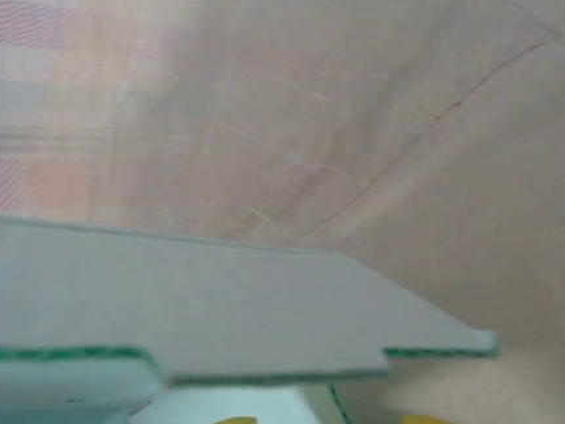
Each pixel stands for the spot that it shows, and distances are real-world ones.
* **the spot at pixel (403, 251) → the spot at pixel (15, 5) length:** 48.6 cm
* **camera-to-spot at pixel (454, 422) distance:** 11.3 cm
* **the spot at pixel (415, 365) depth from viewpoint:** 12.2 cm
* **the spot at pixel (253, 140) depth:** 17.5 cm
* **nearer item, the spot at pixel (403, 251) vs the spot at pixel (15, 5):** The spot at pixel (403, 251)
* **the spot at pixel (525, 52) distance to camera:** 9.6 cm
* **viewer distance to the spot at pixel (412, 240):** 12.1 cm
